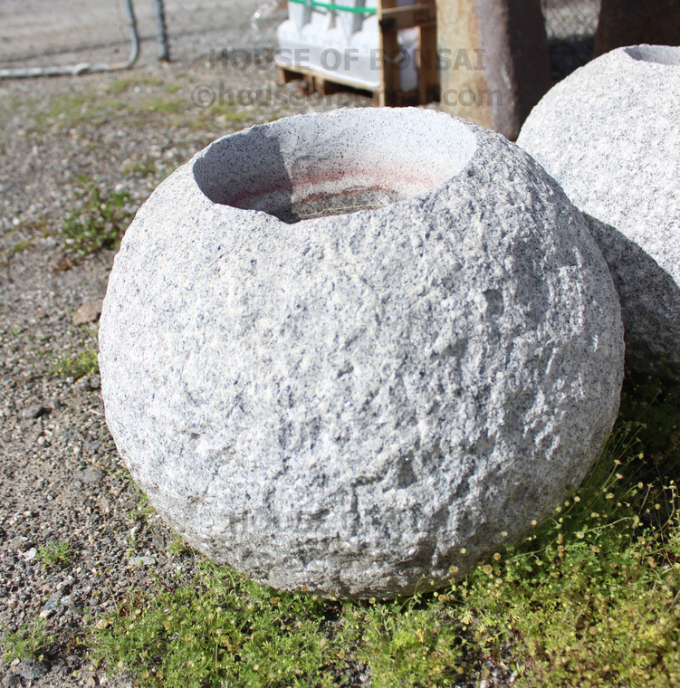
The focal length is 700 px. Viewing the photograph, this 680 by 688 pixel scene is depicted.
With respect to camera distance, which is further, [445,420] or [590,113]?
[590,113]

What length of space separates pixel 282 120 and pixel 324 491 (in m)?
1.46

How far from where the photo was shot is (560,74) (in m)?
6.46

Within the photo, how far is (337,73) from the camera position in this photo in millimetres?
6164

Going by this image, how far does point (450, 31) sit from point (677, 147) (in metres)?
2.90

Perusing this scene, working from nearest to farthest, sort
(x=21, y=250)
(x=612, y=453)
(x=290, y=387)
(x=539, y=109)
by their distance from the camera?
(x=290, y=387), (x=612, y=453), (x=539, y=109), (x=21, y=250)

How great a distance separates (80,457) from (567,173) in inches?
90.3

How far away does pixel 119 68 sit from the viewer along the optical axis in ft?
27.0

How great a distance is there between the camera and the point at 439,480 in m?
1.79

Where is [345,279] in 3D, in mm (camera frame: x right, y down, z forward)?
(13, -161, 1737)

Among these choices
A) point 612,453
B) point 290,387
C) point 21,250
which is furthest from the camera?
point 21,250

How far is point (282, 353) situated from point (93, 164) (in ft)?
15.2

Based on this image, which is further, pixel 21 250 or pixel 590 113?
pixel 21 250

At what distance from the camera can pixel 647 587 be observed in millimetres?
2076

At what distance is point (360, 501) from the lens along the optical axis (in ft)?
5.89

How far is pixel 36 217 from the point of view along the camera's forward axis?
507 centimetres

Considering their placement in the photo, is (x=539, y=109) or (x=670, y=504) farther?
(x=539, y=109)

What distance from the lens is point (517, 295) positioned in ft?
5.95

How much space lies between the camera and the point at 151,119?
6.49 meters

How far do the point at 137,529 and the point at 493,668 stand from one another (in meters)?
1.36

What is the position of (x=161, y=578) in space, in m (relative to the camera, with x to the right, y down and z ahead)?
(-0.61, 0.80, 2.38)

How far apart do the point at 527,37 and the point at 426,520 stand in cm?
405

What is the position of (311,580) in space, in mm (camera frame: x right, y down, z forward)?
(-80, 678, 2008)
